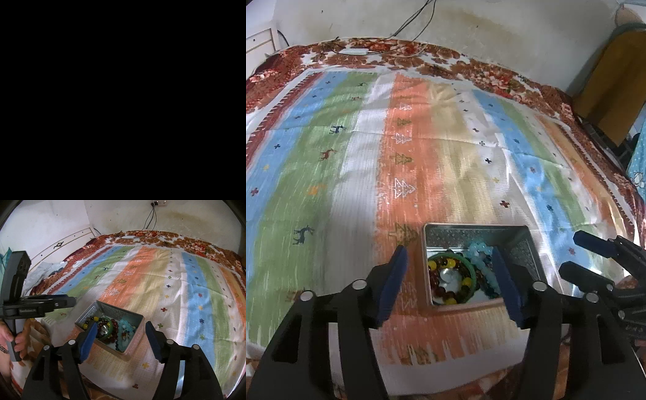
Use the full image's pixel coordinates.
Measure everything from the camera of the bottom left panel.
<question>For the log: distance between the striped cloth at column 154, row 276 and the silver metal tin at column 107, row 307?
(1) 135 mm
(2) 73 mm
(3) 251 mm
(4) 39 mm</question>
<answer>(3) 251 mm</answer>
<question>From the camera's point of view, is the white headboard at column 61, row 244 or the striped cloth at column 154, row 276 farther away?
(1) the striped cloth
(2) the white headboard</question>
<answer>(2) the white headboard</answer>
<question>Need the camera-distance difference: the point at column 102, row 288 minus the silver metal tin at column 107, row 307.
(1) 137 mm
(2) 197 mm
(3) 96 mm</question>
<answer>(1) 137 mm</answer>
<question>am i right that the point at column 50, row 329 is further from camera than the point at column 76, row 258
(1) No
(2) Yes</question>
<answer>(1) No</answer>
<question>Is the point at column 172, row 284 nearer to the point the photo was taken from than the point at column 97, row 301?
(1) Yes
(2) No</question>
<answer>(2) No</answer>
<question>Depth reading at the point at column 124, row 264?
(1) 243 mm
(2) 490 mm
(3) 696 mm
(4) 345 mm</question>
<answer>(2) 490 mm</answer>
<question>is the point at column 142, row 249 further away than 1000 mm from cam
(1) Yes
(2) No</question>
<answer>(2) No</answer>
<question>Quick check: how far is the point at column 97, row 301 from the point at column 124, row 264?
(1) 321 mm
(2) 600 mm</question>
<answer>(1) 321 mm</answer>
